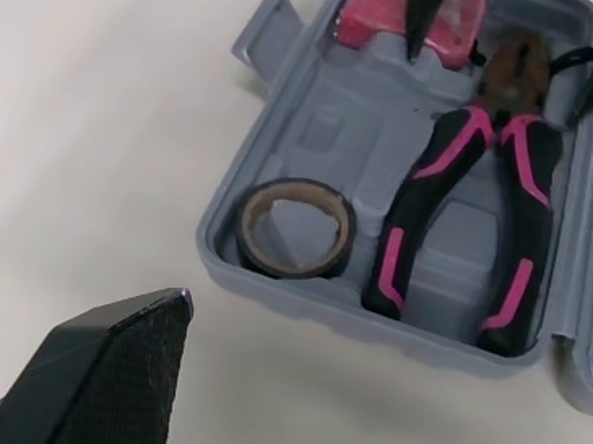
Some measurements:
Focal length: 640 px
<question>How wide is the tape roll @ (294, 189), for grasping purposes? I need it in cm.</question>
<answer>4.1 cm.</answer>
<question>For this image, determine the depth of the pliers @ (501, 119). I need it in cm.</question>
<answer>25.5 cm.</answer>
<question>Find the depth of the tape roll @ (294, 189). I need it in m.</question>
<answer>0.234 m.</answer>
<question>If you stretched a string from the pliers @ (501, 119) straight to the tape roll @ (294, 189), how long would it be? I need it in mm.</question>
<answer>88 mm.</answer>
